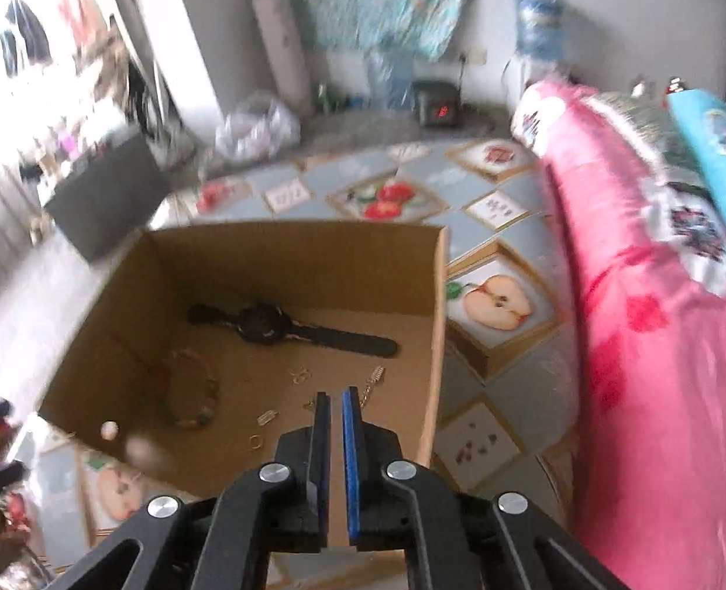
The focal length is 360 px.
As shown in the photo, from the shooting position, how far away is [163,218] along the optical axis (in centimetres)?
54.2

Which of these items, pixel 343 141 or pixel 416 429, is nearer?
pixel 416 429

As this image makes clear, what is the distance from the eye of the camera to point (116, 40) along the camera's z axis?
1269 mm

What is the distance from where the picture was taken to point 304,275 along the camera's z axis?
33.2 centimetres

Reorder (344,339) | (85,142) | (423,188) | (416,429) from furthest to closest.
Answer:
(85,142), (423,188), (344,339), (416,429)

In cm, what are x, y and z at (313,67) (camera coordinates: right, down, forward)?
(-26.4, -137.1, 183.8)

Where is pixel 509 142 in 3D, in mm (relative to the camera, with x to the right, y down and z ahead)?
(255, -262, 543)

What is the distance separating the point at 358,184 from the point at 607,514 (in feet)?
1.653

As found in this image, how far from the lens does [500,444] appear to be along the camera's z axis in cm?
25.8

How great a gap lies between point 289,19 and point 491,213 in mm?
1837

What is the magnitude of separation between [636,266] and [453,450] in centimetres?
28.5

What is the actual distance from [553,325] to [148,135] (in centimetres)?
215.5

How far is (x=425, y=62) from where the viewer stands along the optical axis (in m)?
1.701

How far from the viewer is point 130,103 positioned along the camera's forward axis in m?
1.489

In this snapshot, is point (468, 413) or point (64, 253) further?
point (64, 253)

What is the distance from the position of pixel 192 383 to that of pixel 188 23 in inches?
68.41

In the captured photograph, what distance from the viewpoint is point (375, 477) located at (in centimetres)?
8.0

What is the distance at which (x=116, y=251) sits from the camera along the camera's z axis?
1342 millimetres

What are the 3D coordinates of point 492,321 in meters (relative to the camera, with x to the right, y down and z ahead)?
(0.126, 0.024, 0.333)

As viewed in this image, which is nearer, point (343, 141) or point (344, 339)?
point (344, 339)

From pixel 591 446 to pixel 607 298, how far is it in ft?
0.515

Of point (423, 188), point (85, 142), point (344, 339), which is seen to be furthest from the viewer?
point (85, 142)

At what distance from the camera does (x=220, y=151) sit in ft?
5.371
